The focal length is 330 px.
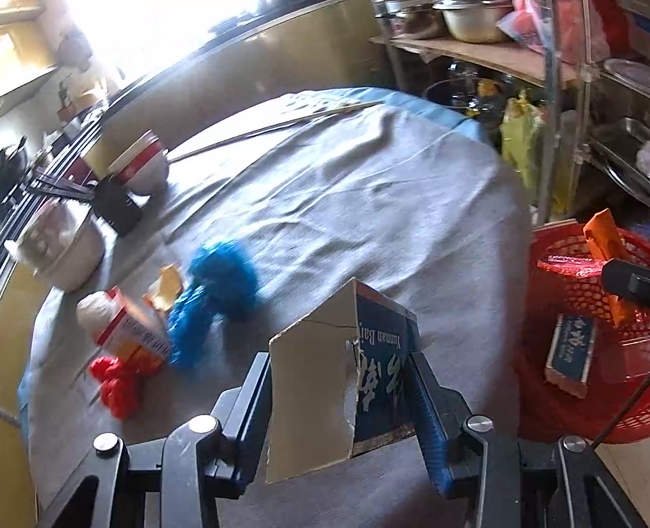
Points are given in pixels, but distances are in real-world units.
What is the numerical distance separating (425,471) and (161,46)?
2.303m

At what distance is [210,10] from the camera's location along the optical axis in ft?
4.084

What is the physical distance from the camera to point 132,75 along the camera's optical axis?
1.623 meters

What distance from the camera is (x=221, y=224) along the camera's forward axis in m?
0.435

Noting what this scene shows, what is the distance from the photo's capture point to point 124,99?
1.255m

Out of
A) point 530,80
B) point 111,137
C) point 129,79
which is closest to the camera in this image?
point 530,80

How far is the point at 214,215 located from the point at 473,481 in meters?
0.461

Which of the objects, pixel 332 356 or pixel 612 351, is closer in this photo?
pixel 332 356

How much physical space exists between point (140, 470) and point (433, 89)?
1.222m

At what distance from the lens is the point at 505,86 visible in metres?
0.698

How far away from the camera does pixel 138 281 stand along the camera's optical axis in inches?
17.09

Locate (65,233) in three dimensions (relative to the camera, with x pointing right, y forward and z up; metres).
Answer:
(-0.461, 0.459, 0.058)

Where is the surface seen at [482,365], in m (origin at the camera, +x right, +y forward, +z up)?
(0.109, 0.206, -0.070)

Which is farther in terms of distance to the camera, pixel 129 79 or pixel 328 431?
pixel 129 79

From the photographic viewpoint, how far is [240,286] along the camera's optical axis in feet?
0.952

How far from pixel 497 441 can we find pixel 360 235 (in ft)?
0.902

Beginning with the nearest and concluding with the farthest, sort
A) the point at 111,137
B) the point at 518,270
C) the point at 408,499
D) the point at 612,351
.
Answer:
the point at 408,499
the point at 518,270
the point at 612,351
the point at 111,137

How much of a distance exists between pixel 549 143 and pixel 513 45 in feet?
0.977

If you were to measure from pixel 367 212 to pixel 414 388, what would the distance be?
26.8 cm

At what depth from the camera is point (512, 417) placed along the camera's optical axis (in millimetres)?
203

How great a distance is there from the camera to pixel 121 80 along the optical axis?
1602 millimetres

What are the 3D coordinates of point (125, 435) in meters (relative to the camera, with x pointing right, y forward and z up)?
(-0.214, 0.273, -0.178)

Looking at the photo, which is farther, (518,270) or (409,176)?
(409,176)
